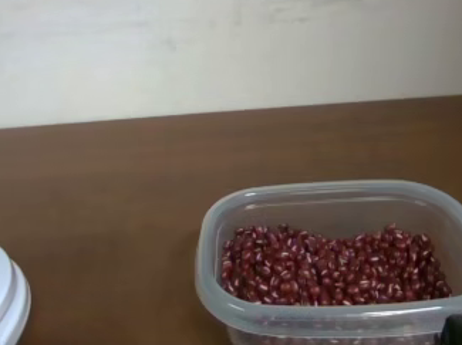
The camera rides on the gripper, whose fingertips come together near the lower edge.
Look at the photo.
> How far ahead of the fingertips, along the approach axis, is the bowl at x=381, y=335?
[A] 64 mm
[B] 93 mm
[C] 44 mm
B
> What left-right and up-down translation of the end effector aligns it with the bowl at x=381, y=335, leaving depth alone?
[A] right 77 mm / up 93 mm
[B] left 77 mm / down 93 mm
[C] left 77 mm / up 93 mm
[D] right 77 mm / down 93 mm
D
